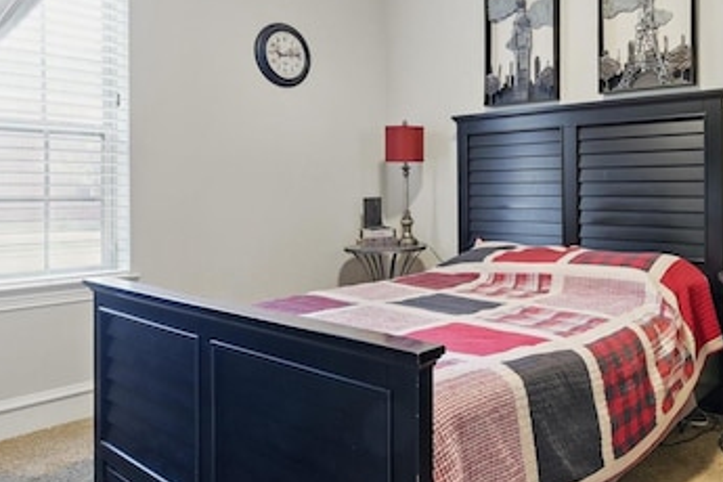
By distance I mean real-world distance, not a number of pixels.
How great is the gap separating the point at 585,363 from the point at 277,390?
87cm

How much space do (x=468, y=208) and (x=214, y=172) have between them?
1.45 m

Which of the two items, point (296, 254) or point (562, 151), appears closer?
point (562, 151)

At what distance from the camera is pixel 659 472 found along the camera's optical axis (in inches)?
88.1

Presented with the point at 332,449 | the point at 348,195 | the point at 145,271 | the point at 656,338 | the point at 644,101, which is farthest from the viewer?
the point at 348,195

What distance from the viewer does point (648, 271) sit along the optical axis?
248cm

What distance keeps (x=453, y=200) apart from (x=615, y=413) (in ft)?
7.29

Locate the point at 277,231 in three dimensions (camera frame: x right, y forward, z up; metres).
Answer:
(-0.47, 3.80, 0.07)

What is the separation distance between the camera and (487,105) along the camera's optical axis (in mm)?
3574

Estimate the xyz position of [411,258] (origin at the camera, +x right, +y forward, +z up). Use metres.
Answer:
(0.36, 4.19, -0.11)

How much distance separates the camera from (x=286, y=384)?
62.7 inches

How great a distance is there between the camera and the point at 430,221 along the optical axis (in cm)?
404

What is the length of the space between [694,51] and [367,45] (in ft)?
7.17

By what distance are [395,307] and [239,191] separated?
1.52 meters

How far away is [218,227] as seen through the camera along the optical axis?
357 cm

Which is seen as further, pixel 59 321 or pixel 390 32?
pixel 390 32

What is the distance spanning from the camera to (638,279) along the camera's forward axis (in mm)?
2447

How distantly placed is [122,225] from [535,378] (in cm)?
235

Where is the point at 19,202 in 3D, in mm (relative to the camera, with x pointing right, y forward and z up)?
(-1468, 3026, 190)

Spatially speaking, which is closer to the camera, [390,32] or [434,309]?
[434,309]

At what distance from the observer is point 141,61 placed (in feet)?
10.6

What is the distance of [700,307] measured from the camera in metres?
2.45

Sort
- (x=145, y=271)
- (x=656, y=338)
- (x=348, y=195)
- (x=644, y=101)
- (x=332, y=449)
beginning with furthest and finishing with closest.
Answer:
(x=348, y=195)
(x=145, y=271)
(x=644, y=101)
(x=656, y=338)
(x=332, y=449)
